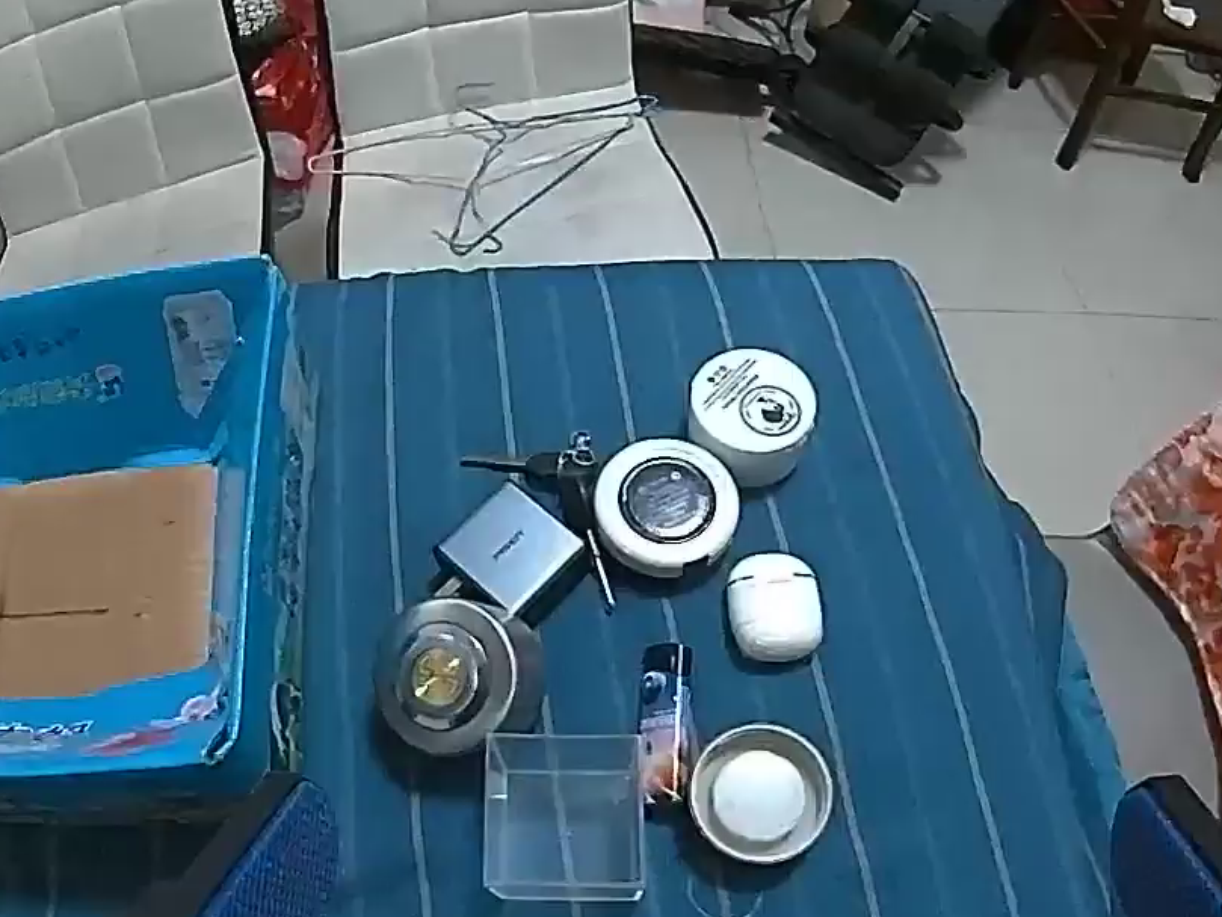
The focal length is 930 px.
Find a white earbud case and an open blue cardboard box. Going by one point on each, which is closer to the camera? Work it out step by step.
White earbud case: pixel (774, 608), depth ≈ 44.5 cm
Open blue cardboard box: pixel (257, 456), depth ≈ 35.0 cm
Depths: 35.0 < 44.5
Answer: open blue cardboard box
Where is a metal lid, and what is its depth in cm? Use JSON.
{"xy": [763, 792], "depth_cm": 40.1}
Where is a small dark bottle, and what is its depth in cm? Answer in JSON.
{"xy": [668, 713], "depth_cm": 42.2}
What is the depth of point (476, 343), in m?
0.53
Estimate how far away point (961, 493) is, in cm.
51.4
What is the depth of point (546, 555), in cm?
44.0
